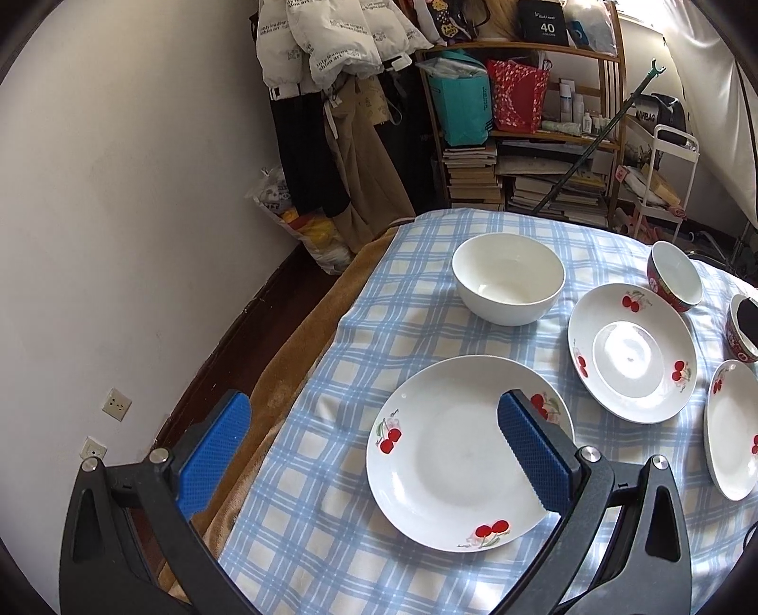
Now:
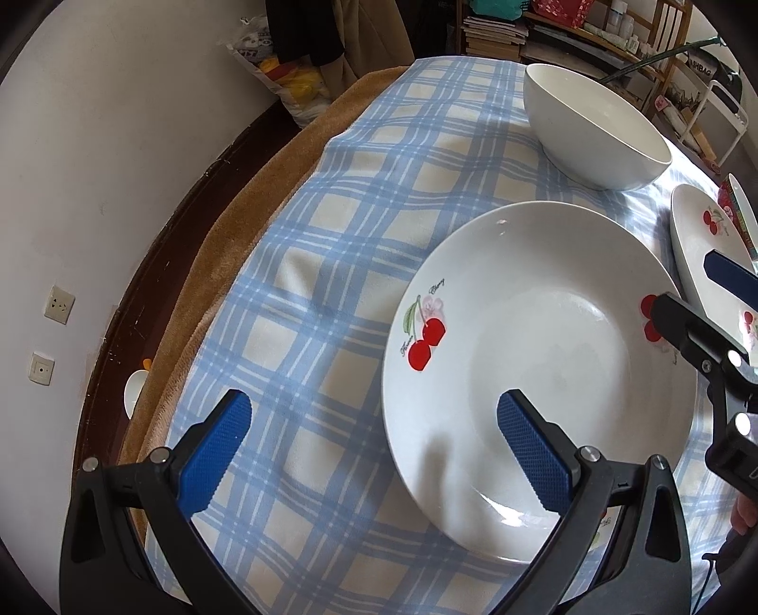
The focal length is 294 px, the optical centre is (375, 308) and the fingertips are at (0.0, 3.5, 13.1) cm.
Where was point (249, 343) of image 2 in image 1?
[301, 445]
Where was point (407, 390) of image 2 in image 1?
[380, 463]
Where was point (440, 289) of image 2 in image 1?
[396, 414]
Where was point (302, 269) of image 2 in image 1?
[329, 406]
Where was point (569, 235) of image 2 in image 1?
[473, 373]
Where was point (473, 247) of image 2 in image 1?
[415, 389]
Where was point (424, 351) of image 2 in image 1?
[389, 444]
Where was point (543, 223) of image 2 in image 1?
[458, 369]
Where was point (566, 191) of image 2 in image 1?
[483, 338]
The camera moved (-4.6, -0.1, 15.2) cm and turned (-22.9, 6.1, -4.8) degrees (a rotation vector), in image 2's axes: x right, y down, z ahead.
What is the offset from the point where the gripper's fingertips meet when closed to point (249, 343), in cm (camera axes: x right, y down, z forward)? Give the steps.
In image 1: (301, 445)
Lens distortion: too large to triangulate
Depth by eye ≈ 17.1 cm
Right of the camera ≈ -7.9 cm
Down from the camera ≈ 2.2 cm
From the fingertips = (right, down, depth) - fingertips = (-7.9, 2.2, 17.1) - (0.0, 3.5, 13.1) = (-7.9, -1.3, 4.0) cm
Would the fingertips close on that exact spot? no
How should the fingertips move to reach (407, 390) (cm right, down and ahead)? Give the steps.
In image 1: (380, 463)
Lens distortion: significant, but it mostly cancels in the depth
Corrected for the turn = (380, 463) rotated by (22.9, -6.1, 4.8) degrees = (342, 332)
Disparity in x = 342 - 407 = -65 px
Pixels from centre = 342 - 375 = -33 px
Depth = (focal length × move right - pixels from centre × move ahead) / disparity = (294 × (-4.6) - (-33) × 15.2) / (-65) = (-1352.4 - (-501.6)) / (-65) = -850.8 / (-65) = 13.1 cm
Right of the camera = (x - centre x) × depth / focal length = (407 - 375) × 13.1 / 294 = 1.4 cm
Down from the camera = (y - centre y) × depth / focal length = (390 - 308) × 13.1 / 294 = 3.7 cm
From the fingertips = (right, down, depth) - fingertips = (1.4, 3.7, 13.1) - (0.0, 3.5, 13.1) = (1.4, 0.2, 0.0) cm
Would the fingertips close on that exact spot? yes
